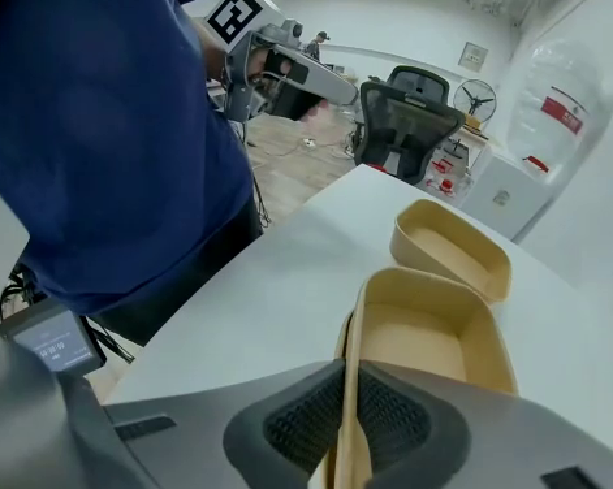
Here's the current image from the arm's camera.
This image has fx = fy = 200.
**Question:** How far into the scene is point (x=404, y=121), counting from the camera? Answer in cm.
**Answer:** 89.5 centimeters

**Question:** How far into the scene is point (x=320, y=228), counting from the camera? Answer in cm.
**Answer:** 28.2 centimeters

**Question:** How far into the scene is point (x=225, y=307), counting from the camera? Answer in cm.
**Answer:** 20.6 centimeters

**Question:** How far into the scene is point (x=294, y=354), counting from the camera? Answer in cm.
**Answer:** 17.3 centimeters

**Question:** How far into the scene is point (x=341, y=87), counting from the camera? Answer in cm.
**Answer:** 18.1 centimeters

